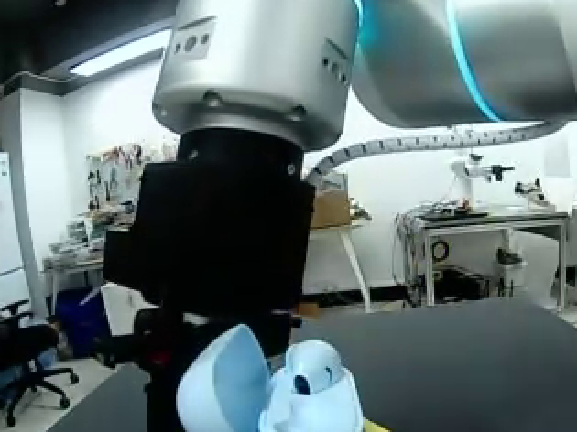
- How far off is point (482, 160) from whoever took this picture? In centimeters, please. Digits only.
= 267.9
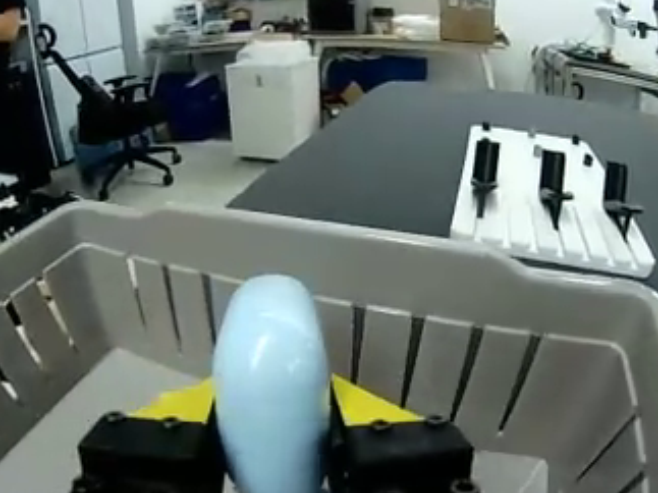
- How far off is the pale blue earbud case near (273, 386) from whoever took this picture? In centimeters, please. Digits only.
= 7.4
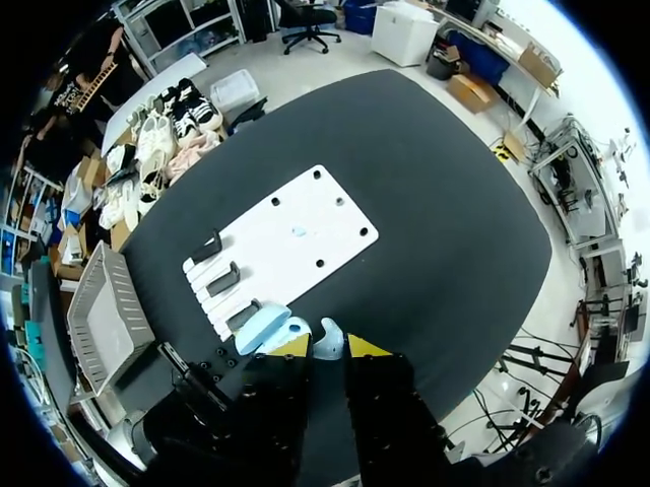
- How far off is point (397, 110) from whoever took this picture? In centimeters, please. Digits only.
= 38.1
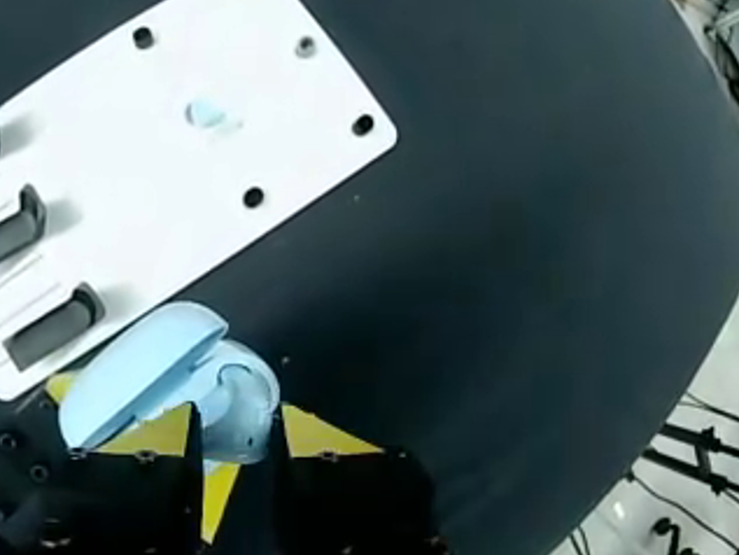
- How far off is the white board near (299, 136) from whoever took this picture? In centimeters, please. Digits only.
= 28.2
